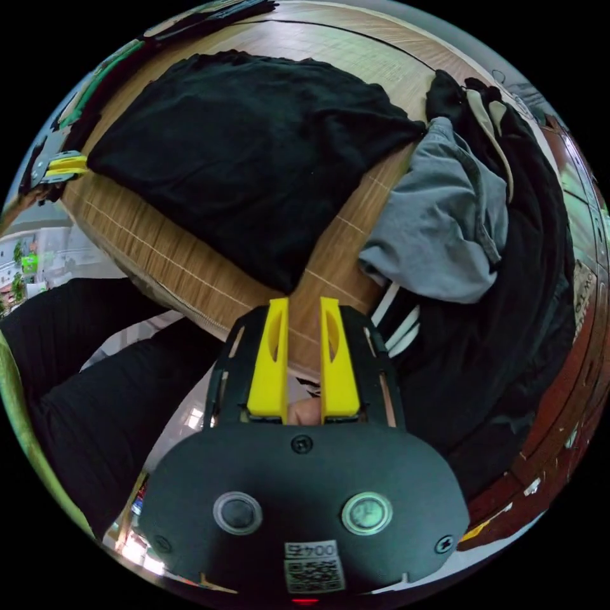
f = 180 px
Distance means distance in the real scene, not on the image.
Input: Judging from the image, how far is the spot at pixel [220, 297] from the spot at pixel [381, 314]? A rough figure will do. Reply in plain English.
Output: Between the spot at pixel [220, 297] and the spot at pixel [381, 314], the distance is 16 cm.
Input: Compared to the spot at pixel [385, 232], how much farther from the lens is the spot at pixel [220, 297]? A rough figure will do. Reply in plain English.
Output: Subtracting the depth of the spot at pixel [385, 232] from that of the spot at pixel [220, 297] gives 3 cm.
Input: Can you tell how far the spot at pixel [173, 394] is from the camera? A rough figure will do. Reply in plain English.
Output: Looking through the camera, the spot at pixel [173, 394] is about 22 cm away.
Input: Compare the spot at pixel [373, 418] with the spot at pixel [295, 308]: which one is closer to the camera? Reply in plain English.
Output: Between the spot at pixel [373, 418] and the spot at pixel [295, 308], the one closer to the camera is the spot at pixel [373, 418].
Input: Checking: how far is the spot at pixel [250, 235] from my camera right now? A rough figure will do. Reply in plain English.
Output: The distance between the lens and the spot at pixel [250, 235] is 15 cm.
